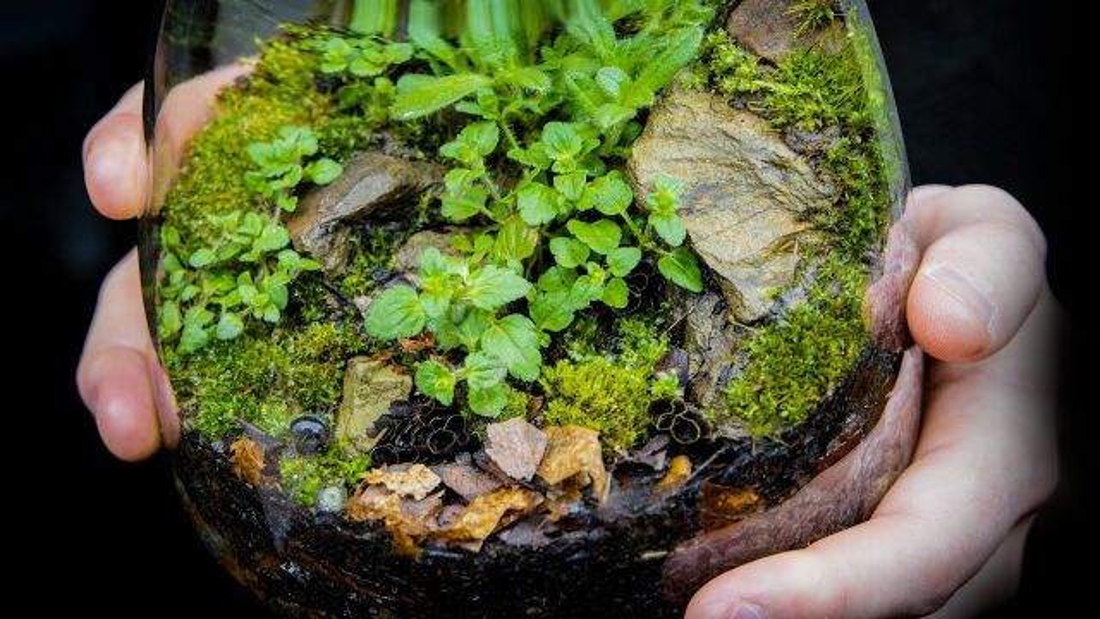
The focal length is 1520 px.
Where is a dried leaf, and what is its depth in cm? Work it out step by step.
Location: (490, 514)
Endpoints: (440, 539), (537, 492)
Size in pixels = sqrt((537 - 440)**2 + (539 - 492)**2) = 108 px
Real size ~ 1.6 cm
Distance = focal length * real size / size in pixels = 1520 * 1.6 / 108 = 22.5 cm
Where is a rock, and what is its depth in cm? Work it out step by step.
Location: (733, 193)
Endpoints: (671, 91), (788, 284)
Size in pixels = sqrt((788 - 671)**2 + (284 - 91)**2) = 226 px
Real size ~ 3.7 cm
Distance = focal length * real size / size in pixels = 1520 * 3.7 / 226 = 24.9 cm
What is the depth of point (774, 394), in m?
0.24
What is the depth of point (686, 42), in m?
0.24
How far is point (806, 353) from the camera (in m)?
0.24
